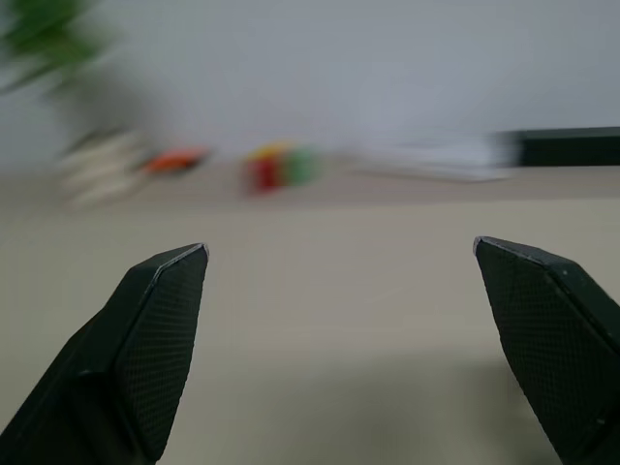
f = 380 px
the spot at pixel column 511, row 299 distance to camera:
84mm
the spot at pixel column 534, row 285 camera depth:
75mm
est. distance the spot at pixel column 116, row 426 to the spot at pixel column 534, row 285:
79mm
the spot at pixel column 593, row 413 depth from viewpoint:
60mm
